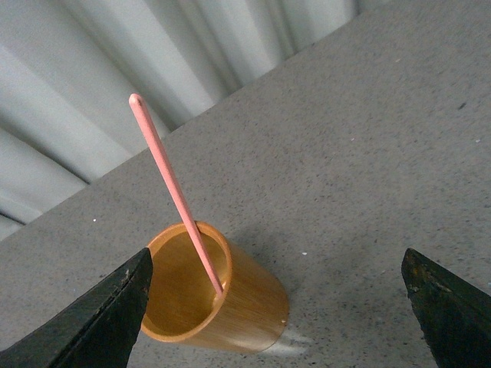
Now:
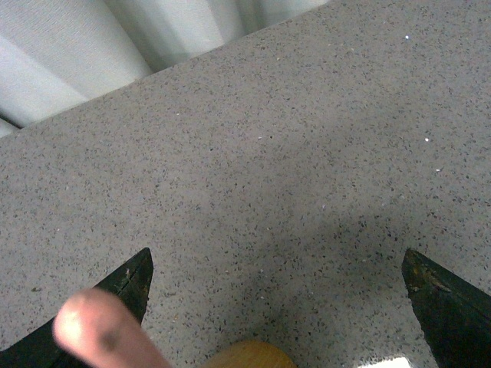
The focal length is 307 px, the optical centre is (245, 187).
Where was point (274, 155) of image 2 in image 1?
[249, 154]
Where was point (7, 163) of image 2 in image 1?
[82, 205]
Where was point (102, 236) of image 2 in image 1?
[145, 230]
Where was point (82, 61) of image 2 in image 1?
[127, 128]
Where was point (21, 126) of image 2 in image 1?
[89, 183]
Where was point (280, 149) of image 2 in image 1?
[252, 150]
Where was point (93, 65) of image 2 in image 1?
[134, 130]
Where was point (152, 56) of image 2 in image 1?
[170, 122]
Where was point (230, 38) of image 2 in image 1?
[217, 99]
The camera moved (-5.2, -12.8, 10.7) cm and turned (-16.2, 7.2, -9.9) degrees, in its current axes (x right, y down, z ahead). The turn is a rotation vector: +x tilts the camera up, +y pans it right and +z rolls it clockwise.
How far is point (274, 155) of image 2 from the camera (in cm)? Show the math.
Match in image 1: (249, 154)
Lens distortion: small
Without the rotation = (249, 154) rotated by (16.2, -7.2, 9.9) degrees = (223, 59)
Parallax in y = 59 - 155 = -96 px
Pixels from centre = 59 - 187 = -128 px
Depth = (focal length * move down - pixels from centre * move ahead) / parallax = (307 * (-12.8) - (-128) * 10.7) / (-96) = (-3929.6 - (-1369.6)) / (-96) = -2560 / (-96) = 26.7 cm
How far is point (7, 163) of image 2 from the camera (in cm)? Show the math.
Match in image 1: (82, 205)
Lens distortion: small
Without the rotation = (82, 205) rotated by (16.2, -7.2, 9.9) degrees = (28, 79)
Parallax in y = 79 - 163 = -84 px
Pixels from centre = 79 - 187 = -108 px
Depth = (focal length * move down - pixels from centre * move ahead) / parallax = (307 * (-12.8) - (-108) * 10.7) / (-84) = (-3929.6 - (-1155.6)) / (-84) = -2774 / (-84) = 33.0 cm
